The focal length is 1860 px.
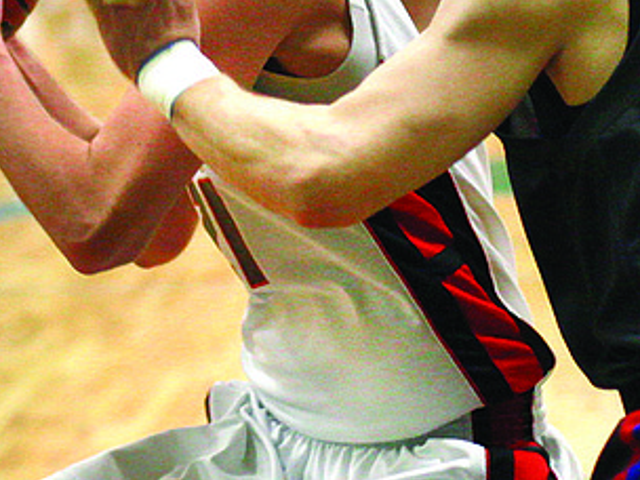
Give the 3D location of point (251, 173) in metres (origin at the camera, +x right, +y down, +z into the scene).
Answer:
(-0.07, -0.07, 2.02)

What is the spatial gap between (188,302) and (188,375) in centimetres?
81

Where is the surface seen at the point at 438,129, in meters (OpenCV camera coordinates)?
(0.12, -0.12, 1.96)

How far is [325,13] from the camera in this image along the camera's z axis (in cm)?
238

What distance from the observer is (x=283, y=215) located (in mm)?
2225

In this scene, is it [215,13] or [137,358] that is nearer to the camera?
[215,13]

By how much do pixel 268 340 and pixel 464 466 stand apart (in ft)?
1.14

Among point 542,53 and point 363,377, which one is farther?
point 363,377

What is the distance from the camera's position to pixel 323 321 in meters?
2.51

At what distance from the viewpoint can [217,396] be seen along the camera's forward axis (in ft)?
9.06

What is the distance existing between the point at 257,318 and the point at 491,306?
340mm

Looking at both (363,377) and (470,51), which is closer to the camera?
(470,51)

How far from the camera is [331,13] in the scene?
2.39m

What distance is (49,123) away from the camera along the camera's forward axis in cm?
235

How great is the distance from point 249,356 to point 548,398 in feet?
6.91

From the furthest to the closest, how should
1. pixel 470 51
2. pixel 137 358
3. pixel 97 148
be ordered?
pixel 137 358 → pixel 97 148 → pixel 470 51

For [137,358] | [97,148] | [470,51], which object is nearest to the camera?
[470,51]

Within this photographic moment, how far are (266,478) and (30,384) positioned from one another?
252 cm

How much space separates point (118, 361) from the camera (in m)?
5.17

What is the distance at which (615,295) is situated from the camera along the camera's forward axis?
6.59 ft

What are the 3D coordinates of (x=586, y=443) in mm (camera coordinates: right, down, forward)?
(610, 466, 4412)

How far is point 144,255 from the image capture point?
2840 mm

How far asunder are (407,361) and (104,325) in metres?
3.19
